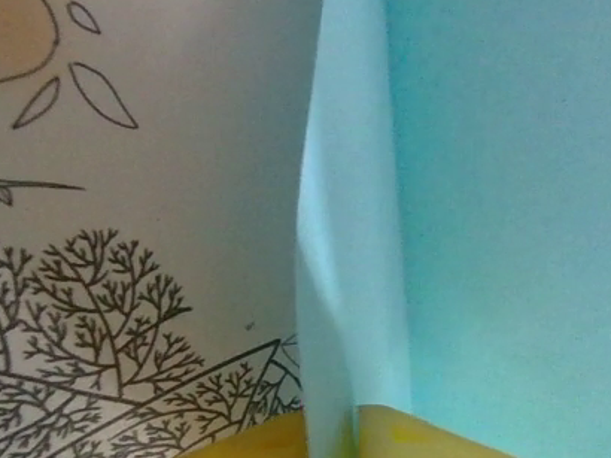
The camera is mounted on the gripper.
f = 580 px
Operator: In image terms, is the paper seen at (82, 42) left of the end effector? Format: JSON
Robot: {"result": true}
